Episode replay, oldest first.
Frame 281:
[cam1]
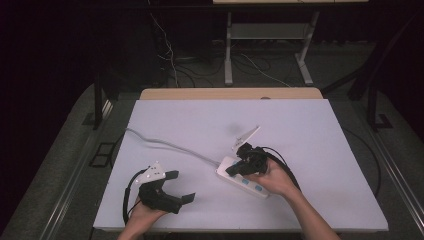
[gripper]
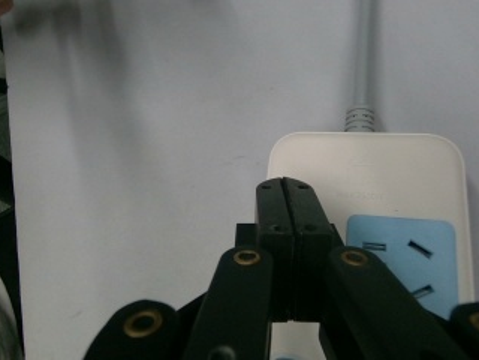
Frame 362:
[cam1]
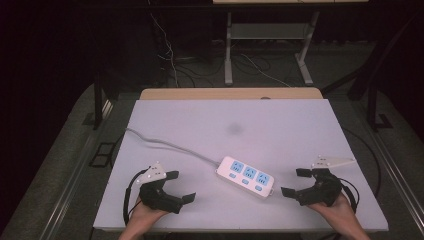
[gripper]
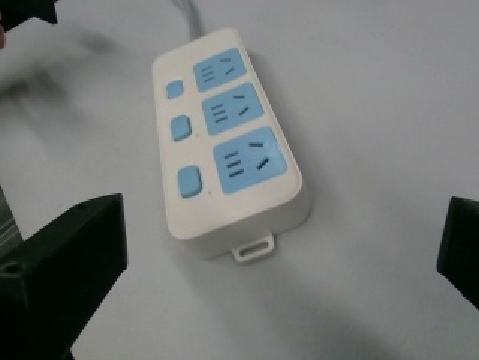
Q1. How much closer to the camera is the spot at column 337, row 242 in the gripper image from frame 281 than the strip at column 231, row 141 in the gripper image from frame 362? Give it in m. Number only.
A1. 0.101

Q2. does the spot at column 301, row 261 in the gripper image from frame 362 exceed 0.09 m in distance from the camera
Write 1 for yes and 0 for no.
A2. 1

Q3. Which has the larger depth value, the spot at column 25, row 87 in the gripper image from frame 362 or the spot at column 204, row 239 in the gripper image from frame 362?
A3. spot at column 25, row 87 in the gripper image from frame 362

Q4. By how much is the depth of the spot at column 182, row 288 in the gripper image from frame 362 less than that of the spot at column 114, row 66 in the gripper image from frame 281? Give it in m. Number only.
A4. 0.042

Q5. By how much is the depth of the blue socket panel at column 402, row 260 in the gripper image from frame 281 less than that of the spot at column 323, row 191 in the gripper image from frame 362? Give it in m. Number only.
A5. 0.072

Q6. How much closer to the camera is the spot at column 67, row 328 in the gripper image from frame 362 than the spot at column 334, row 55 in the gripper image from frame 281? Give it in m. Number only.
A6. 0.106

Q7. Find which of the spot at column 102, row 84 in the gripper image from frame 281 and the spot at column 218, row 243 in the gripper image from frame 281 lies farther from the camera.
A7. spot at column 102, row 84 in the gripper image from frame 281

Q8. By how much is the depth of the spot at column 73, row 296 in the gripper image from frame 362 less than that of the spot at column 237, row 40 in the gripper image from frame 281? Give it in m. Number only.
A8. 0.125

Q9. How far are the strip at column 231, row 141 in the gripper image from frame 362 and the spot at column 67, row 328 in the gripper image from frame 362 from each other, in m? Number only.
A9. 0.127

